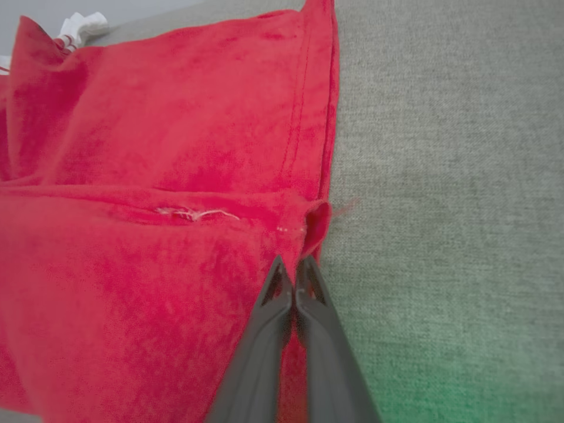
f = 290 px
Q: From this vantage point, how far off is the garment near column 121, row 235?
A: Roughly 0.118 m
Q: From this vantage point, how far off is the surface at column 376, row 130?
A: Roughly 0.127 m
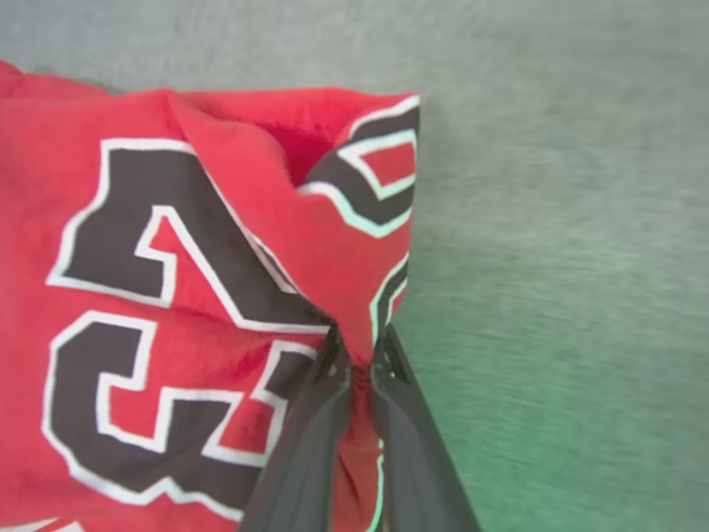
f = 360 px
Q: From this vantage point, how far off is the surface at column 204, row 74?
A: Roughly 0.140 m
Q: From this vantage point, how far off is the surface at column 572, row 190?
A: Roughly 0.105 m
